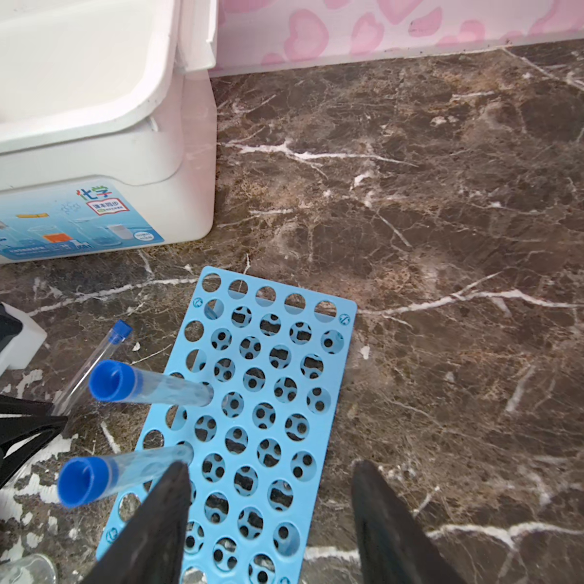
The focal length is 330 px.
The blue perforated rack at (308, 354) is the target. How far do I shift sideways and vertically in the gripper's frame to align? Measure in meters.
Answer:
right 0.032 metres / down 0.055 metres
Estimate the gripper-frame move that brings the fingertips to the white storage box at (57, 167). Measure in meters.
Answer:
left 0.144 metres / up 0.059 metres / forward 0.180 metres
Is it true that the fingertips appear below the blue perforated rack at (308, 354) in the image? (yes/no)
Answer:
yes
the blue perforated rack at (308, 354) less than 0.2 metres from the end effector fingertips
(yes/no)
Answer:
yes
